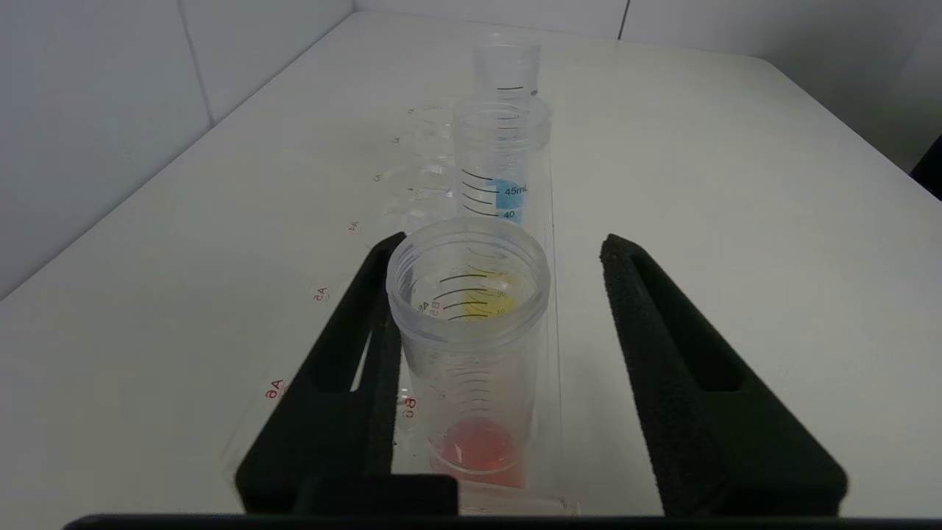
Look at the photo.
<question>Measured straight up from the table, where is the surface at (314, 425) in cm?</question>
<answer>11.9 centimetres</answer>
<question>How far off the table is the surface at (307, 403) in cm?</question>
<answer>11.8 centimetres</answer>
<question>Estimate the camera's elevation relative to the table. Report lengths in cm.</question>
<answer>18.5 centimetres</answer>
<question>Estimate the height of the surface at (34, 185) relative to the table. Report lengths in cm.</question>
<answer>3.9 centimetres</answer>
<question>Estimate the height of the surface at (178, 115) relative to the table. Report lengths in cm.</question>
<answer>2.4 centimetres</answer>
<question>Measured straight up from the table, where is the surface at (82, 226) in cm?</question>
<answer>0.0 centimetres</answer>
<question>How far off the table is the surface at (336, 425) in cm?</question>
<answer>11.9 centimetres</answer>
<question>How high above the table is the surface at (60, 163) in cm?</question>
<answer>4.1 centimetres</answer>
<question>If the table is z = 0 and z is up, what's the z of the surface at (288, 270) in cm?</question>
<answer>0.0 centimetres</answer>
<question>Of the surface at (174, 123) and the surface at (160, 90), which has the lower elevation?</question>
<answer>The surface at (174, 123)</answer>
